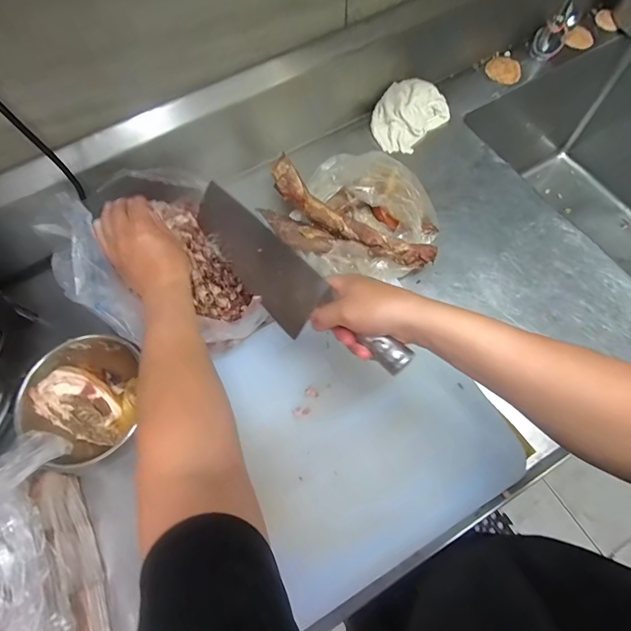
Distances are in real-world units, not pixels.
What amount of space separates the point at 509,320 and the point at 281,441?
0.391m

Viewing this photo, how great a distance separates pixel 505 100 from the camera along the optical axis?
1.131 m

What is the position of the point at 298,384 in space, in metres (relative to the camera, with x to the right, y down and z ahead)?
(-0.024, 0.095, 0.532)

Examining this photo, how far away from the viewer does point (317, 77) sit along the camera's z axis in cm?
68.0

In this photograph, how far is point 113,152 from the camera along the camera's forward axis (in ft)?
1.996

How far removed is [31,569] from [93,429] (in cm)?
22.4

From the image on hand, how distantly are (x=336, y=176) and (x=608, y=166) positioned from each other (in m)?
0.846

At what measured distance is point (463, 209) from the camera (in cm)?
67.9

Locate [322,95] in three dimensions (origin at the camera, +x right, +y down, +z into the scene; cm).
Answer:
(1.2, -40.4, 70.3)

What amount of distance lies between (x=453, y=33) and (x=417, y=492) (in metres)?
0.816

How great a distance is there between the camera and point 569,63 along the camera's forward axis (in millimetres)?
950

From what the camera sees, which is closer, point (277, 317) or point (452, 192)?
point (277, 317)

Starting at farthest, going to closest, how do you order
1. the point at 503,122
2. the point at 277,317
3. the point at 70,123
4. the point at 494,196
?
the point at 503,122, the point at 494,196, the point at 70,123, the point at 277,317

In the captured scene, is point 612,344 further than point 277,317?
Yes

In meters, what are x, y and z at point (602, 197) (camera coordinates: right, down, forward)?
(0.797, -0.327, 1.065)

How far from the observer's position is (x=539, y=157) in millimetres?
1183

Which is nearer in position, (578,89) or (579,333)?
(579,333)

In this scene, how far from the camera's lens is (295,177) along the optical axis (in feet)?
2.089

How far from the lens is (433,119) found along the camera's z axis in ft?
2.438

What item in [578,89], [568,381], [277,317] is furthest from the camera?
[578,89]

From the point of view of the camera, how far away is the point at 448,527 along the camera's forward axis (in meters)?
0.481

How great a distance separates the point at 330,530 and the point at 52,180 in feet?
2.103

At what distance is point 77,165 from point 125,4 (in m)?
0.229
